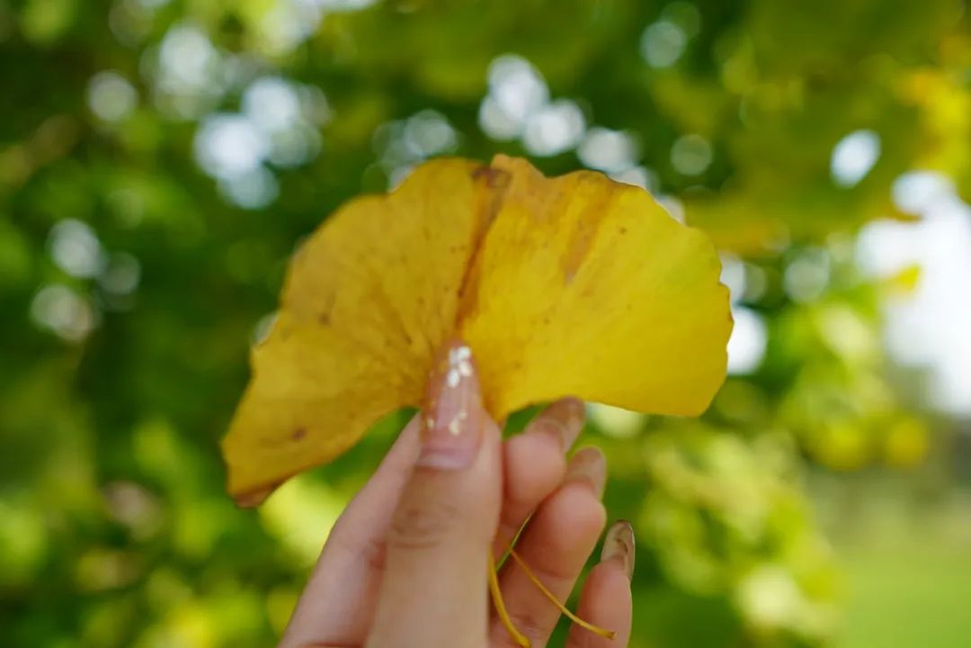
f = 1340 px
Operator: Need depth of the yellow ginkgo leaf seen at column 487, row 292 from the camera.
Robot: about 0.229 meters
